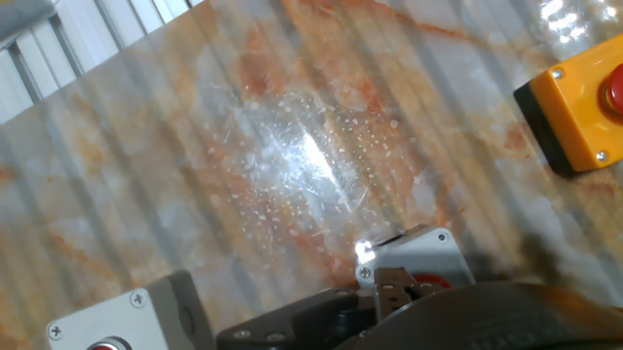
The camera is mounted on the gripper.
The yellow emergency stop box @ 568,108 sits 0.307 metres from the camera.
